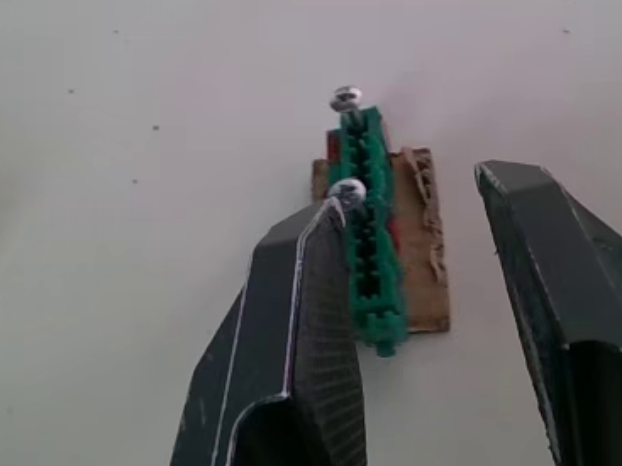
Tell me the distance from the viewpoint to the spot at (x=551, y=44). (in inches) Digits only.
5
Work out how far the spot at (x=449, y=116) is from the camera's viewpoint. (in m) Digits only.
0.14
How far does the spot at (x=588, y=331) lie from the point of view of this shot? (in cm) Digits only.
6
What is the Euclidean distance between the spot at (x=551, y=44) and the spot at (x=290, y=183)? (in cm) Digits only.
6
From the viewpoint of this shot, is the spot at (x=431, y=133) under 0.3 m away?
Yes
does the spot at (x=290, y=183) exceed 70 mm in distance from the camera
Yes
